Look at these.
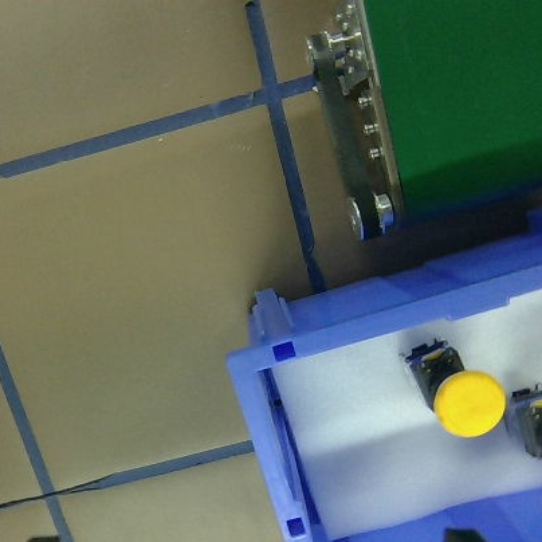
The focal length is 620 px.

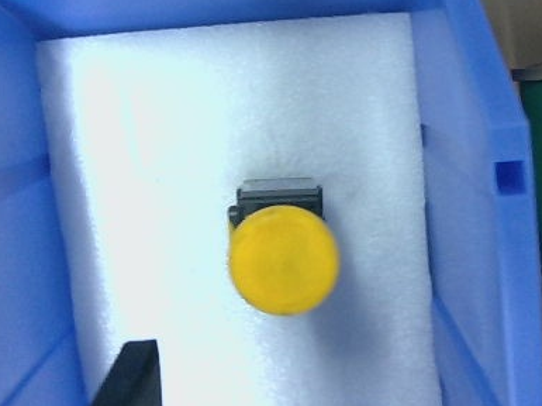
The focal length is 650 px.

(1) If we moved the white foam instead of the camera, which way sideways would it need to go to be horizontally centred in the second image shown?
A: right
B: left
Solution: A: right
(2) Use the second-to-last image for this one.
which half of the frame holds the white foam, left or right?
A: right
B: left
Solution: A: right
